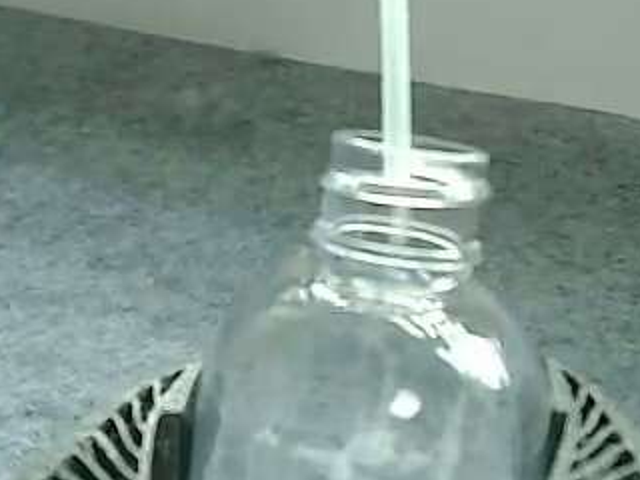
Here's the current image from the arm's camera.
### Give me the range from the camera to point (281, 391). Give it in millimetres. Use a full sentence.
Point (281, 391) appears at a camera distance of 114 mm.

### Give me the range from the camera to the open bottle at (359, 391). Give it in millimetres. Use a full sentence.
The open bottle at (359, 391) appears at a camera distance of 112 mm.

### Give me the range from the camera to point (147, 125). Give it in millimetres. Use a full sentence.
Point (147, 125) appears at a camera distance of 454 mm.

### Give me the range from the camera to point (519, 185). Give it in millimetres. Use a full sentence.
Point (519, 185) appears at a camera distance of 406 mm.

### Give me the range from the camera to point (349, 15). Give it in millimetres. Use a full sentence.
Point (349, 15) appears at a camera distance of 492 mm.

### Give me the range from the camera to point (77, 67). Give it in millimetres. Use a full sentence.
Point (77, 67) appears at a camera distance of 512 mm.

